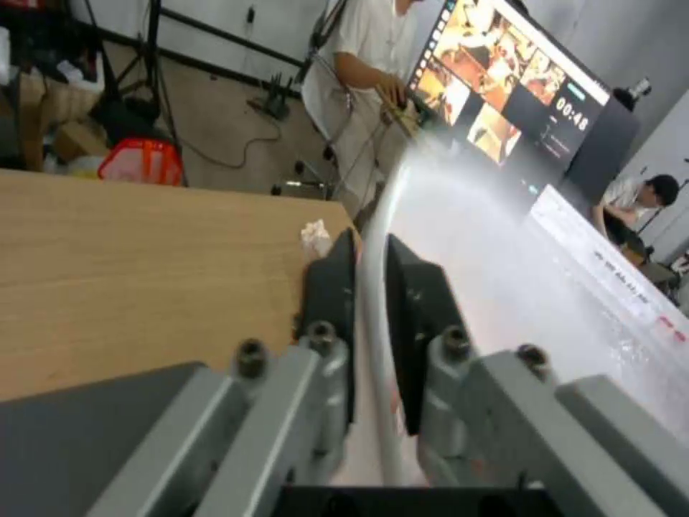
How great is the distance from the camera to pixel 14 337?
0.357 m

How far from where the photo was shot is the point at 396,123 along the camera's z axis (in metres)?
1.453

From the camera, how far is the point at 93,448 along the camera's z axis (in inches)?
13.14

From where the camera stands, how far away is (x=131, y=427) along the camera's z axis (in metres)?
0.359

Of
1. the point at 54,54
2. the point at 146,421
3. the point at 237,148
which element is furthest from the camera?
the point at 237,148

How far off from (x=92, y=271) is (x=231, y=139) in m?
2.090

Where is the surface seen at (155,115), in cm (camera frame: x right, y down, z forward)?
(-106.3, -60.8, 195.4)

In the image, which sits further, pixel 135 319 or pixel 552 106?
pixel 552 106

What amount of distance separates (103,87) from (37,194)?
156.7cm

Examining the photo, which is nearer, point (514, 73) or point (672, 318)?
point (672, 318)

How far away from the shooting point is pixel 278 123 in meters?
2.844

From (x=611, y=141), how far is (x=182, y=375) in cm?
138.7

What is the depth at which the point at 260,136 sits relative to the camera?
8.465 ft

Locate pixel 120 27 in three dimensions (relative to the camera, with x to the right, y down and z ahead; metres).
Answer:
(-1.521, -1.183, 2.354)

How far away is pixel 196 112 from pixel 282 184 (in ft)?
2.274

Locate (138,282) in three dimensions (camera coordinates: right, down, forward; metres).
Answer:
(-0.274, 0.024, 0.461)

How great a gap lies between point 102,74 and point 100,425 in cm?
194.5

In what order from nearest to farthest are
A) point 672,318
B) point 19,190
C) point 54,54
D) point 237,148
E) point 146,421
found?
point 672,318 → point 146,421 → point 19,190 → point 54,54 → point 237,148

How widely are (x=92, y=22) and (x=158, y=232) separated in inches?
78.90

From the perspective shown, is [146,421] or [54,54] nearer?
[146,421]

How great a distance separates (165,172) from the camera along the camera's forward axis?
4.693ft

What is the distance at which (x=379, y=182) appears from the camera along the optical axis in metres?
1.800

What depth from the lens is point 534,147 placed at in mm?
1217
